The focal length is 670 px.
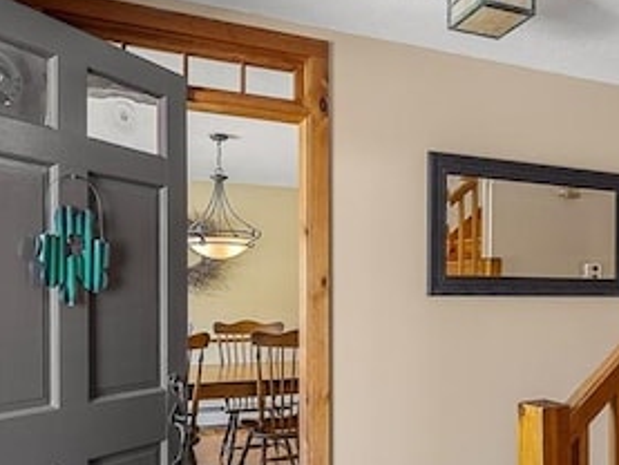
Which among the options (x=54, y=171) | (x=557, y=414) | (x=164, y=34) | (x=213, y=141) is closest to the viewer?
(x=557, y=414)

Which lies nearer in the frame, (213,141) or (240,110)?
(240,110)

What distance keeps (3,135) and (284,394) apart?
2722 mm

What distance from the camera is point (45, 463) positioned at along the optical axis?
1896 millimetres

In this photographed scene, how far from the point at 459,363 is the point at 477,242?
0.54 metres

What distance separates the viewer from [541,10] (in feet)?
8.19

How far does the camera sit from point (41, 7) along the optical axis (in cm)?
240

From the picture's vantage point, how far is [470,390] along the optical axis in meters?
2.79

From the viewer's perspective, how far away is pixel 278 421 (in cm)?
411

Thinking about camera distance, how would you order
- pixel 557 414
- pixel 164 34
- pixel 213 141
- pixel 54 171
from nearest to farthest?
pixel 557 414
pixel 54 171
pixel 164 34
pixel 213 141

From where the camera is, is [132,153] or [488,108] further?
[488,108]

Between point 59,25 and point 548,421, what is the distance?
5.62 feet

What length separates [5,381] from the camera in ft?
6.08

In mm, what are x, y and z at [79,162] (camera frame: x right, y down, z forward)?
(-651, -192, 2058)

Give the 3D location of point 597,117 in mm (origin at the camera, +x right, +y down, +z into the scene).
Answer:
(1404, -553, 3159)

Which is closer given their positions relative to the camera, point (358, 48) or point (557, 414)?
point (557, 414)

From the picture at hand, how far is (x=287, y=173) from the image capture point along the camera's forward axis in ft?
20.3

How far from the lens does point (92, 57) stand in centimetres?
215

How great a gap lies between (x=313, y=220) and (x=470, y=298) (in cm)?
78

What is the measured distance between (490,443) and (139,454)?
4.92 feet

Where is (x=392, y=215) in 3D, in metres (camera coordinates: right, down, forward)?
(0.35, -0.06, 2.75)

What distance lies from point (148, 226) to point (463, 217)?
4.39 feet

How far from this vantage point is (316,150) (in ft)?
8.72
